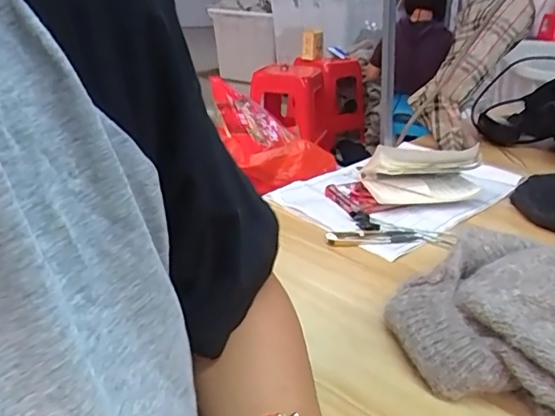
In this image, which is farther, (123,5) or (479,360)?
(479,360)

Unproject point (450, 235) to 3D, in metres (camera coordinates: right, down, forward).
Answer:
(0.187, 0.030, 0.543)

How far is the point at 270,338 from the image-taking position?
0.290m

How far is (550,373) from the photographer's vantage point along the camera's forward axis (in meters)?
0.314

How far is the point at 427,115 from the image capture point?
808 mm

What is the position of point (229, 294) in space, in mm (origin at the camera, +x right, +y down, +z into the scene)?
(-25, 46, 275)

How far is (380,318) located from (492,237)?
0.455ft

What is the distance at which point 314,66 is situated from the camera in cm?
255.0

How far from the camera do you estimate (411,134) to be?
0.864 m

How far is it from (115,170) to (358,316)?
0.307m

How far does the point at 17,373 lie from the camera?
151 mm

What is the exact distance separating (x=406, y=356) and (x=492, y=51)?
54.8 cm

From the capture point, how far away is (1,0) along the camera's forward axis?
6.27 inches

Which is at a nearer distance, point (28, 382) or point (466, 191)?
point (28, 382)

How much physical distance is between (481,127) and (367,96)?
1.899 meters

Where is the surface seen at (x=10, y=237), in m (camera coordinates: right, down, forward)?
(-0.072, 0.008, 0.145)

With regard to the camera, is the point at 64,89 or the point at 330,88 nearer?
the point at 64,89

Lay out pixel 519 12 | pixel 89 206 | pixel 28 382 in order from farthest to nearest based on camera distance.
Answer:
pixel 519 12
pixel 89 206
pixel 28 382

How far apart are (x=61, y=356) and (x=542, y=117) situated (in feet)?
2.597

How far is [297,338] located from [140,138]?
16.3 centimetres

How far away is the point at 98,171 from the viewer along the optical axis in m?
0.178

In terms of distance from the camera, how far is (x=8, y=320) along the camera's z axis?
14.8 centimetres

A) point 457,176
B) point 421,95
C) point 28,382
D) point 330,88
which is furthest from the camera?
point 330,88
